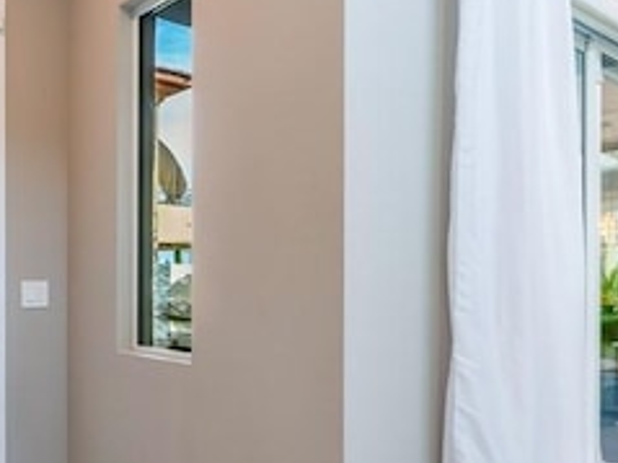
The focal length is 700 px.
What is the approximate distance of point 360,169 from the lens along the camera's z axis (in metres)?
1.98

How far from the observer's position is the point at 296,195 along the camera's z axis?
2.09 m

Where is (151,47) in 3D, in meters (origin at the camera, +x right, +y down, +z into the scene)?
(-0.68, -0.76, 3.06)

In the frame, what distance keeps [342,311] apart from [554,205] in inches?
33.7

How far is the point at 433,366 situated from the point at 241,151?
0.92 metres

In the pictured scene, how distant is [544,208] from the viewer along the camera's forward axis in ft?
7.38

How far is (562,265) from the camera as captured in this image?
2287 mm

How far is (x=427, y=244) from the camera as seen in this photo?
7.07 feet

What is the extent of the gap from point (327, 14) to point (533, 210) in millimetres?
869

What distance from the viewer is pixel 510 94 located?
2.24 metres

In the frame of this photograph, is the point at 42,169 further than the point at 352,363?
Yes

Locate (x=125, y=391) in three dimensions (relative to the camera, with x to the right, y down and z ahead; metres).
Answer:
(-0.76, 0.67, 2.80)

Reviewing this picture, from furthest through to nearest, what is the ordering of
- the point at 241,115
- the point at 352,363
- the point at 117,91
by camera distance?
1. the point at 117,91
2. the point at 241,115
3. the point at 352,363

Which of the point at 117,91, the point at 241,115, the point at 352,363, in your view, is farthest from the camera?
the point at 117,91

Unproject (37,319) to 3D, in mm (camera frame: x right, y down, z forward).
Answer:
(-1258, 419, 3161)

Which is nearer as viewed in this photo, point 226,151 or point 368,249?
point 368,249

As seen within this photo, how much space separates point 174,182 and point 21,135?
0.84 metres

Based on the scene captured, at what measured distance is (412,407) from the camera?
2058 millimetres

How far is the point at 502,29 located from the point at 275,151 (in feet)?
2.65

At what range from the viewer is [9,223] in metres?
3.10

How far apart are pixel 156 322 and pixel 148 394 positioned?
0.34 meters

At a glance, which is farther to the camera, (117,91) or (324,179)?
(117,91)

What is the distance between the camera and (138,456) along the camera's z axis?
2.68m
